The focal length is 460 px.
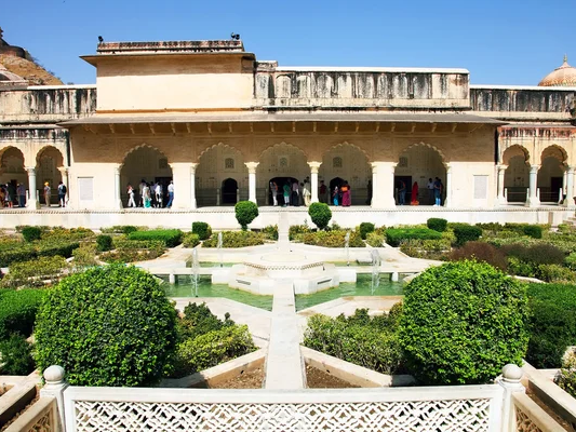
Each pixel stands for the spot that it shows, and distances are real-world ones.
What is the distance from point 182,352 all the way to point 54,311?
5.16ft

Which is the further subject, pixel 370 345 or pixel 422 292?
pixel 370 345

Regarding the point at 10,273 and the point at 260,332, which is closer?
the point at 260,332

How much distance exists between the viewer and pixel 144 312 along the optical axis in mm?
3878

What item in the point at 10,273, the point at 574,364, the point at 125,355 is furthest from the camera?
the point at 10,273

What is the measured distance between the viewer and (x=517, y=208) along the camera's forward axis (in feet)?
59.2

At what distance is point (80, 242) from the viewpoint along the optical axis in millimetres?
13882

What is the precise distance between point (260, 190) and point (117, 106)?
308 inches

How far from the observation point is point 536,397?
13.8 ft

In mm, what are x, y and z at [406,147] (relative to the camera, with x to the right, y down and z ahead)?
(5087, -2936, 19532)

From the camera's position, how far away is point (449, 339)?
12.5 ft

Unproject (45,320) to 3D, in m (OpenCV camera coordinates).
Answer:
(-2.01, 0.87, 3.82)

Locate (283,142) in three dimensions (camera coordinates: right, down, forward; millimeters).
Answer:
(-182, -3140, 19392)

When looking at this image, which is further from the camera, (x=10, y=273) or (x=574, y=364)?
(x=10, y=273)

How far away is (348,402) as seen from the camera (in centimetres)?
333

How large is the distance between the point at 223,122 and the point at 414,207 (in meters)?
8.43

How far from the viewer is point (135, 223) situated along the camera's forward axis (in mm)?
17754

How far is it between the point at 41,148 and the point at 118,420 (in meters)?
19.9

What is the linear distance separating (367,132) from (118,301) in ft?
55.2

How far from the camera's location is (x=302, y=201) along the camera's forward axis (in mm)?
22777

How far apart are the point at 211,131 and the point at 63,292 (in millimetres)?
15803

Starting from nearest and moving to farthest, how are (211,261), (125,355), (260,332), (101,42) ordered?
1. (125,355)
2. (260,332)
3. (211,261)
4. (101,42)

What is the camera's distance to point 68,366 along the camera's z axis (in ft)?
12.4
